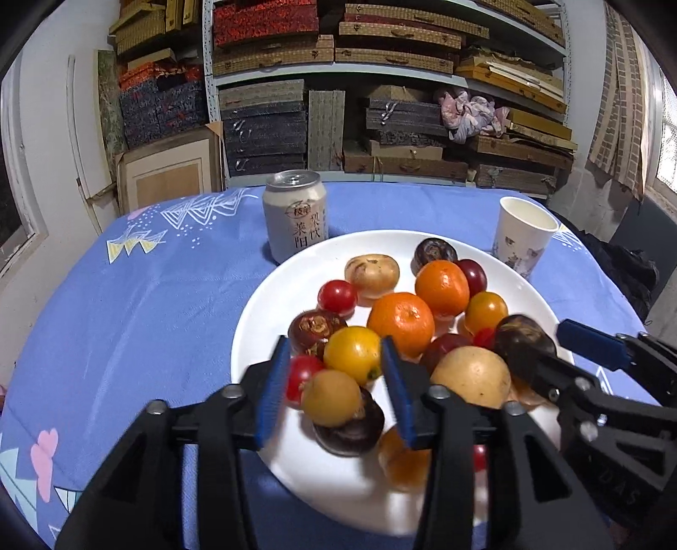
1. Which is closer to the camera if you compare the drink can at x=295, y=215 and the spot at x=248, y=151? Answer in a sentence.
The nearer one is the drink can at x=295, y=215.
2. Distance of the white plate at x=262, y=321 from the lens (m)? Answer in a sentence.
The depth is 0.179 m.
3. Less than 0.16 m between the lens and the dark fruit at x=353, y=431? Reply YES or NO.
YES
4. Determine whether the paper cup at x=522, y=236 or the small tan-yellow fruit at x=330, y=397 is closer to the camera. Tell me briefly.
Looks like the small tan-yellow fruit.
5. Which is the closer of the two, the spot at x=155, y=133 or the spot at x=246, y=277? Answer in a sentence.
The spot at x=246, y=277 is nearer.
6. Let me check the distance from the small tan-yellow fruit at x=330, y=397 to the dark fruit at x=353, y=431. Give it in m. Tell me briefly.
Roughly 0.028 m in a straight line.
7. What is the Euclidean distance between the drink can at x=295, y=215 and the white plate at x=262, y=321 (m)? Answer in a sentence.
I get 0.103 m.
